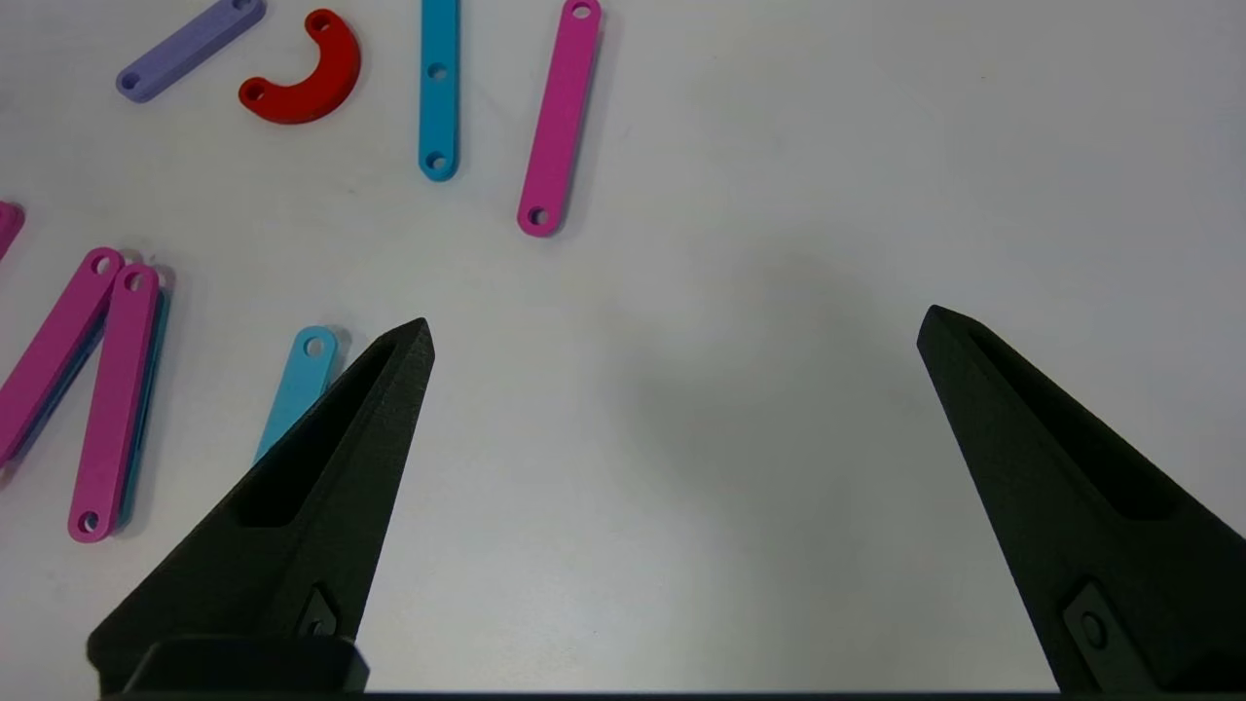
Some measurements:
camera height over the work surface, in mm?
287
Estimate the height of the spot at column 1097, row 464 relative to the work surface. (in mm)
199
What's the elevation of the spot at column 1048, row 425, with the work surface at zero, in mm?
194
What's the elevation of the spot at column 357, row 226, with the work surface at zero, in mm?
0
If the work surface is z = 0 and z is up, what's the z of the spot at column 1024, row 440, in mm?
194
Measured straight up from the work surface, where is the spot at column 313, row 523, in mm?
209
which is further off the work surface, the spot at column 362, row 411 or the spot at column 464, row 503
spot at column 362, row 411
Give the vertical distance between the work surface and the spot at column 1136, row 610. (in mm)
210
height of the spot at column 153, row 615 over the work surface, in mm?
220
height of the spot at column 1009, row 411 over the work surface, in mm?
192
